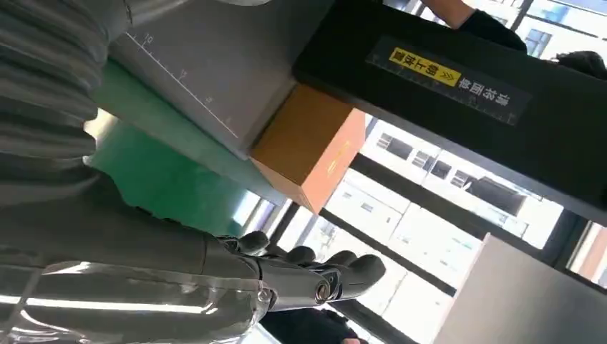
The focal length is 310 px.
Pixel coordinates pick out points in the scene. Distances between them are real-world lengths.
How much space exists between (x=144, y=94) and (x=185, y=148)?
0.341ft

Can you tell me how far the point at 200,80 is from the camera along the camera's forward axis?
0.318m

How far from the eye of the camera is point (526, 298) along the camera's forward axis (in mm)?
2096

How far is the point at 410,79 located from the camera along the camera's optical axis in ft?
1.359

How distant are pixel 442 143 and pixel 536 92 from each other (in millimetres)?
122

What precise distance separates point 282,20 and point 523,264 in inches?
100.15

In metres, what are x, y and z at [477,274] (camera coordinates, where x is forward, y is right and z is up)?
(2.194, 1.236, -0.718)

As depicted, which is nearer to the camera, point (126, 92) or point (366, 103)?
point (126, 92)

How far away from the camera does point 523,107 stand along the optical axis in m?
0.374

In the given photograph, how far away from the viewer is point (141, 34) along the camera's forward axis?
0.785 feet

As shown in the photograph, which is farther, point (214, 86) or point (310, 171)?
point (310, 171)

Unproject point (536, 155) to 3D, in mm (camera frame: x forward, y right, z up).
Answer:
(360, 273, 22)

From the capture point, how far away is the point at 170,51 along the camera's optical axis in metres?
0.269

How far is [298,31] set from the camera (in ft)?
1.407

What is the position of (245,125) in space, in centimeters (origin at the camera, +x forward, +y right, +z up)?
(43.3, -8.2, 6.9)

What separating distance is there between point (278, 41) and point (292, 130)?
0.141 meters

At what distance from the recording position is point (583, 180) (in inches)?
13.52

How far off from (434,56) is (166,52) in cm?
33.4

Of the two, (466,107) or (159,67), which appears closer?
(159,67)

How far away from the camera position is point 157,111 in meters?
0.315

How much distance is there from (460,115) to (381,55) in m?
0.134
